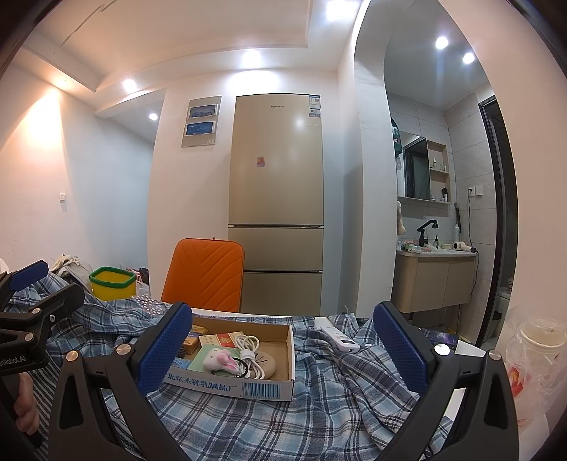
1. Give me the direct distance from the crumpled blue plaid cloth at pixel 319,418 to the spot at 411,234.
71.6 in
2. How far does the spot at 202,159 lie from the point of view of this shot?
65.4 in
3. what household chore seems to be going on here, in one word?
tidying
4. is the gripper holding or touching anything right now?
no, its jaws are open and not holding anything.
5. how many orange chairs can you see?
just one
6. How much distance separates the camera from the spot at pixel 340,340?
14.0 in
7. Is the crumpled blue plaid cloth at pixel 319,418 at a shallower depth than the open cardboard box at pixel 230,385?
Yes
